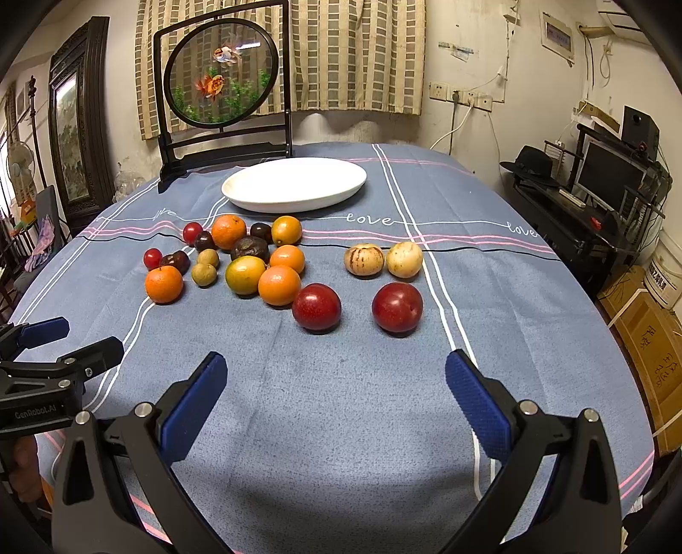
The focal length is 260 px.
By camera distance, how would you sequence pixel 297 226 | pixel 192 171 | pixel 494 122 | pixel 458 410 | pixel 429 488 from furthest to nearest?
1. pixel 494 122
2. pixel 192 171
3. pixel 297 226
4. pixel 458 410
5. pixel 429 488

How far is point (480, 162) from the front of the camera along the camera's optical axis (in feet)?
3.685

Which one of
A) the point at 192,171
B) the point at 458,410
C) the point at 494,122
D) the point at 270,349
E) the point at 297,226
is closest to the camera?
the point at 458,410

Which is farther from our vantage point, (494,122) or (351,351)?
(494,122)

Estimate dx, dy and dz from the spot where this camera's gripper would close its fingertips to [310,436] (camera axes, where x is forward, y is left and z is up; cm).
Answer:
(1.6, 1.8, -6.4)

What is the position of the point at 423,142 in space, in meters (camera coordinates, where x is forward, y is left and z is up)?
(1.106, -0.416, 0.657)

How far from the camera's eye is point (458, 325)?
213 mm

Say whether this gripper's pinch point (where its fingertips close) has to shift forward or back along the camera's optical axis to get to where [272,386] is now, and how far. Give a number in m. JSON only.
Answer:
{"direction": "forward", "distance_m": 0.043}

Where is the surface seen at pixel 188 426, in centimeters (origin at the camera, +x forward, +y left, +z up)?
(6.6, 4.9, -4.9)

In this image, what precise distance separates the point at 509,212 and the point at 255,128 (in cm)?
58.1

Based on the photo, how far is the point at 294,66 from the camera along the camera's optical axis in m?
0.832

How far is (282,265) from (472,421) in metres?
0.200

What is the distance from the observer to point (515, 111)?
0.916 m

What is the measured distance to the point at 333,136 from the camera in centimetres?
112.6

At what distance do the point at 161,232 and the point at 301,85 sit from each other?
99.0 cm

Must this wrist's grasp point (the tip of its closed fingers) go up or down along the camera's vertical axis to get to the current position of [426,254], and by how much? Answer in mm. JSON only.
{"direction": "up", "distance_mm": 64}

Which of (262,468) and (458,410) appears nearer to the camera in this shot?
(262,468)

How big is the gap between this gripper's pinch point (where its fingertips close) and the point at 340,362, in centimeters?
6.6

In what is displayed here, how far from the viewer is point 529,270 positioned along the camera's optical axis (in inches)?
10.35

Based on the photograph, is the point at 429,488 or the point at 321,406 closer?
the point at 429,488

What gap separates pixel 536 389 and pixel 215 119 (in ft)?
2.472

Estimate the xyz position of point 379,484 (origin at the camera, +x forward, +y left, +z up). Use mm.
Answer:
(118, -24, -122)

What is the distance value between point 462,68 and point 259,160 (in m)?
1.078

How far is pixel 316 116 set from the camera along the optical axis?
3.471 feet

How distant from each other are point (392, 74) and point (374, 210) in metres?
0.899

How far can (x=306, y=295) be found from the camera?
20.4 centimetres

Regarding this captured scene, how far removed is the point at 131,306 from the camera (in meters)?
0.229
